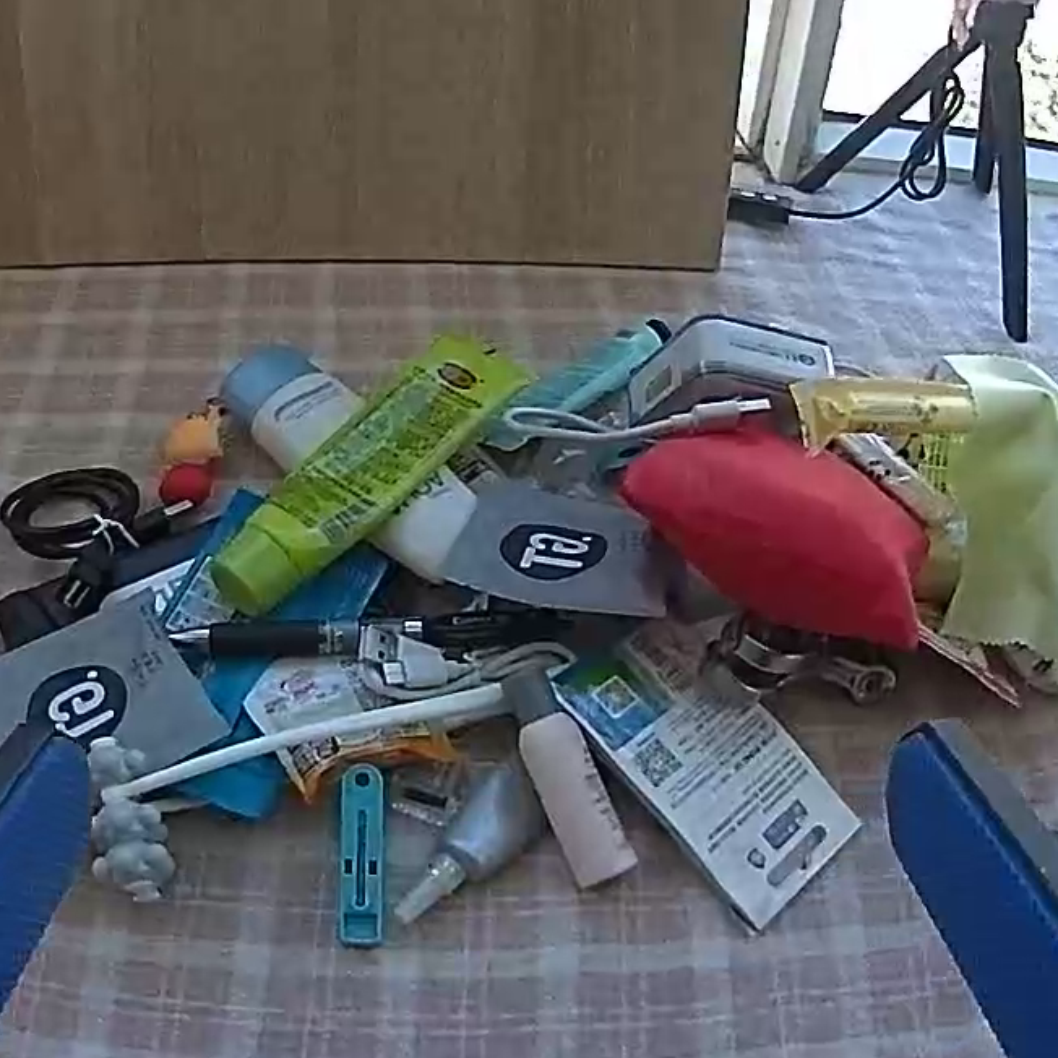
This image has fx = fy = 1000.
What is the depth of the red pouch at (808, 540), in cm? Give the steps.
Actual size ≈ 9.5 cm
Edge pixels: (623, 472), (912, 579)
Size in the image = √((912 - 623)² + (579 - 472)²) = 308 px
Depth = focal length × actual size / size in the image = 1000 × 9.5 / 308 = 30.8 cm
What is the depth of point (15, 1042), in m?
0.238
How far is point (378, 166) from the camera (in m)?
0.502
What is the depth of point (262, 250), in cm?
52.5
